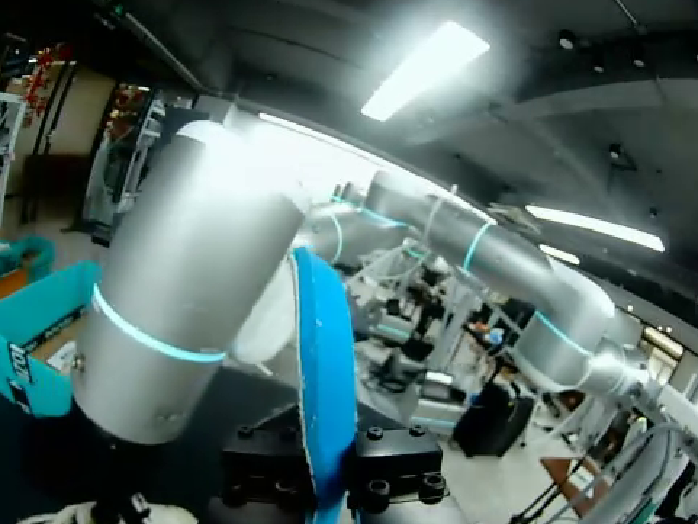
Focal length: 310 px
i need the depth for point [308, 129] 440.0 centimetres
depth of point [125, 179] 286.0 centimetres
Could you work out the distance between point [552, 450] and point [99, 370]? 359.2 centimetres
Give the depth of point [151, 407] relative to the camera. 11.9 centimetres
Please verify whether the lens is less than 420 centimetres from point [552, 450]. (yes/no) yes
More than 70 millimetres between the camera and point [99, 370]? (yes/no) yes
